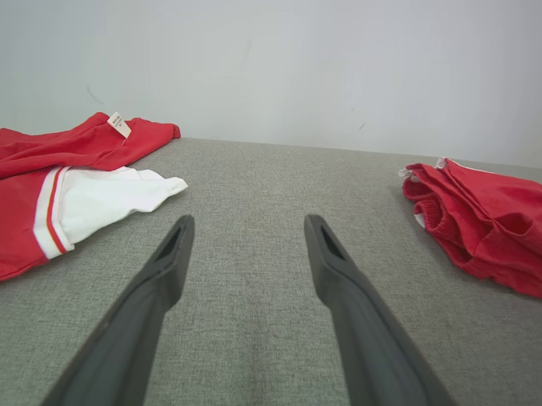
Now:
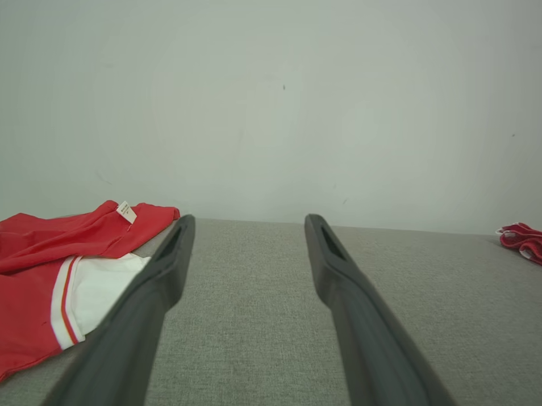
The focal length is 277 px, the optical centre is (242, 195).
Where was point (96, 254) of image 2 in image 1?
[85, 165]
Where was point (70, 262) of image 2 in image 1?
[56, 171]
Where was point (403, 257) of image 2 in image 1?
hidden
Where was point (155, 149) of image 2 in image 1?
[151, 59]
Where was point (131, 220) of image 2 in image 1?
[125, 134]
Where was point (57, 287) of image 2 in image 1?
[42, 195]
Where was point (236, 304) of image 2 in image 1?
[246, 218]
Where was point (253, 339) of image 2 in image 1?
[266, 253]
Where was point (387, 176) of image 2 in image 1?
[412, 97]
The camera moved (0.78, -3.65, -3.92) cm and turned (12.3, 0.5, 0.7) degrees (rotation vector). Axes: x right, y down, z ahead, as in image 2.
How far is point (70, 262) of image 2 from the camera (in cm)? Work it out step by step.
In image 1: (56, 171)
Lens distortion: small
Corrected for the turn = (56, 171) rotated by (-12.3, -0.5, -0.7) degrees = (52, 233)
Parallax in y = 233 - 262 = -29 px
Pixels from centre = 233 - 195 = 38 px
Depth = (focal length · move down - pixels from centre · move ahead) / parallax = (277 · (-3.65) - 38 · (-3.92)) / (-29) = (-1011.05 - (-148.96)) / (-29) = -862.09 / (-29) = 29.7 cm
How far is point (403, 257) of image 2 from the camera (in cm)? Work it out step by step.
In image 1: hidden, so can't triangulate
Depth ≈ 39.0 cm
